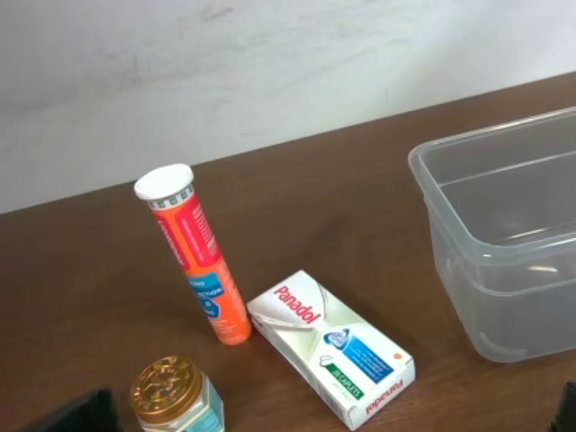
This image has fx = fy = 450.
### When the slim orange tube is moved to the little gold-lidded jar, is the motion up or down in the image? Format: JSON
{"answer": "down"}

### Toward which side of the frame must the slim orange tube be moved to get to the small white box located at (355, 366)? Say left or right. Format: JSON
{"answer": "right"}

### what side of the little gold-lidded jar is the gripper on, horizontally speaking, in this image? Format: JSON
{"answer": "right"}

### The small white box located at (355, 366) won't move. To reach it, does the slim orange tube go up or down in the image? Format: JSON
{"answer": "down"}

